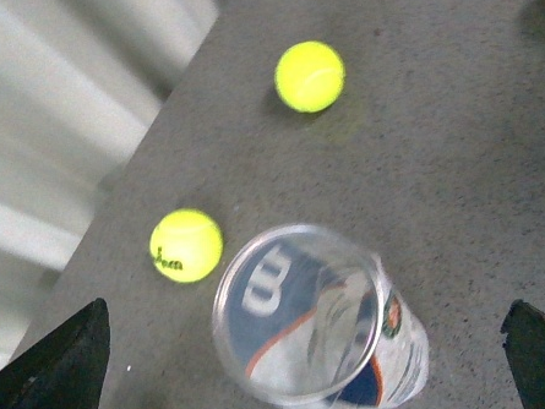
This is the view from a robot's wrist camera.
Of the spot at pixel column 26, row 20 and the spot at pixel column 211, row 7, the one sitting further away is the spot at pixel column 211, row 7.
The camera is separated from the spot at pixel column 519, row 22 by 17.9 in.
The depth of the spot at pixel column 109, row 157 minus the depth of the spot at pixel column 30, row 99 comes out to 4.0 in.
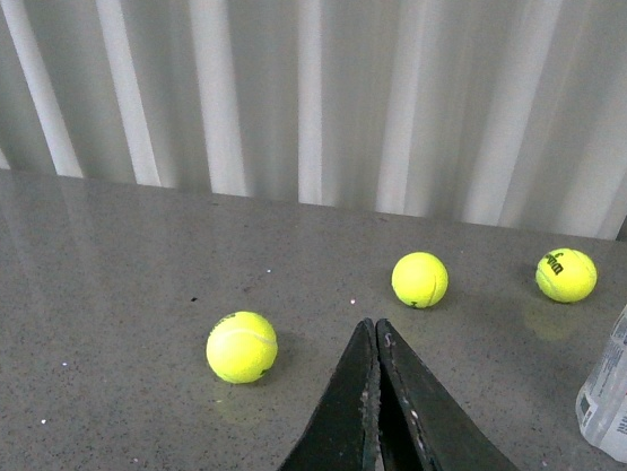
The camera is separated from the spot at pixel column 338, row 71 by 25.7 in.
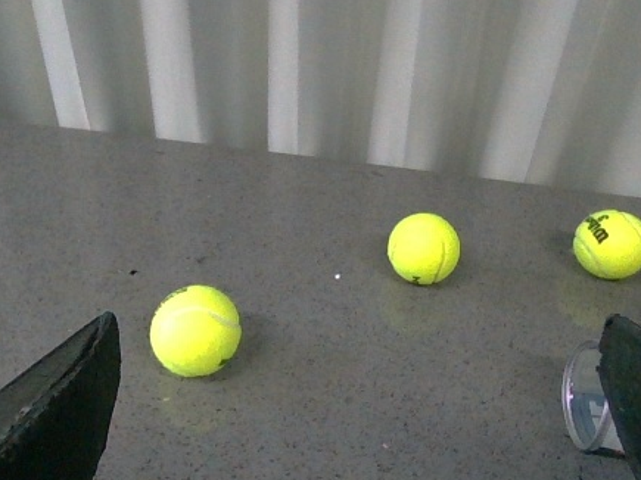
The camera is separated from the spot at pixel column 563, row 357 by 19.6 in.
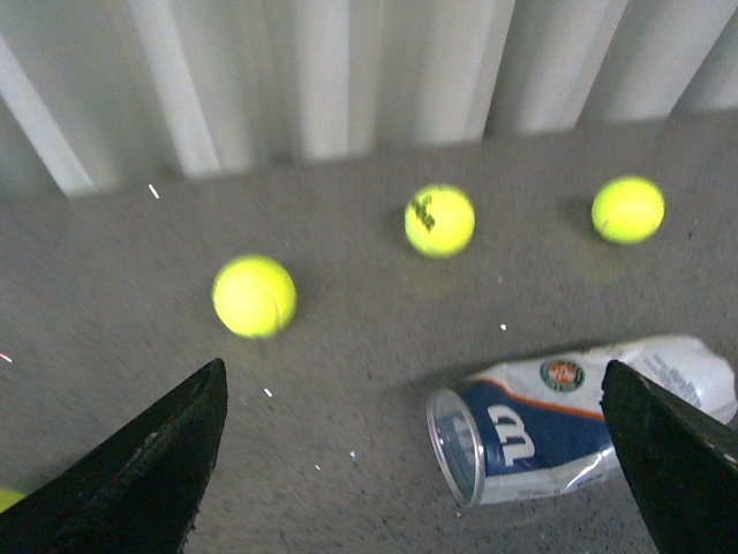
The camera is separated from the spot at pixel column 208, row 272 by 17.4 in.
